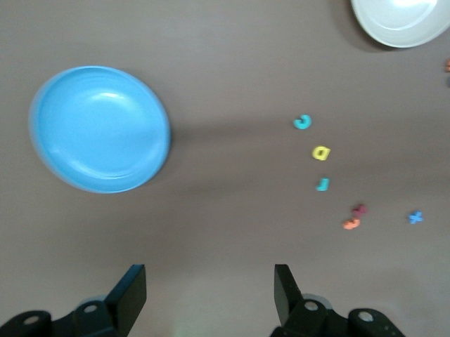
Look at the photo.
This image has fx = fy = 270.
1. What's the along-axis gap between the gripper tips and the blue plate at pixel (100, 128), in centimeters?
approximately 27.9 cm
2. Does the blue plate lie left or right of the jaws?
left
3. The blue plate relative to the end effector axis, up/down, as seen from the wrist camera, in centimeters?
up 10.8 cm
